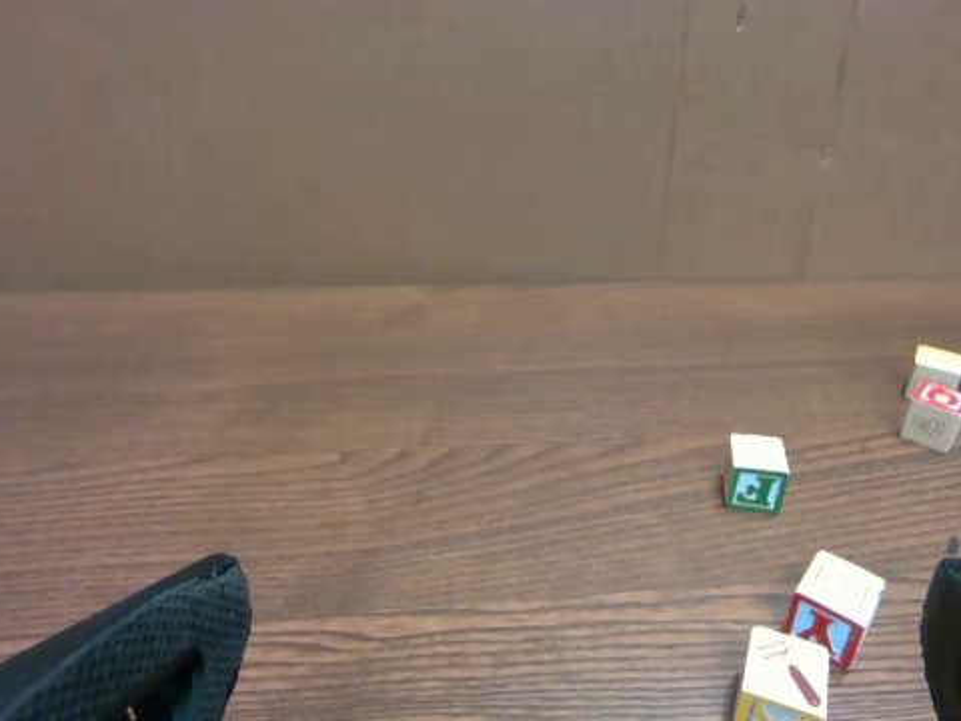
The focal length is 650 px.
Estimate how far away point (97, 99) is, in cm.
52.4
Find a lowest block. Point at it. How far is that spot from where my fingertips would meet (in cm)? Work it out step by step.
Where the fingertips would meet: pixel (572, 592), depth ≈ 9.5 cm
Lowest block: pixel (783, 683), depth ≈ 23.4 cm
Ahead = object depth - fingertip depth = 23.4 - 9.5 = 13.9 cm
Right of the fingertips ≈ 7.5 cm
Down from the fingertips ≈ 8.3 cm
Total distance = √(ahead² + right² + down²) = √(13.9² + 7.5² + 8.3²) = 17.8 cm
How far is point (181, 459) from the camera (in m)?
0.377
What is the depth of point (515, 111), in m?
0.554
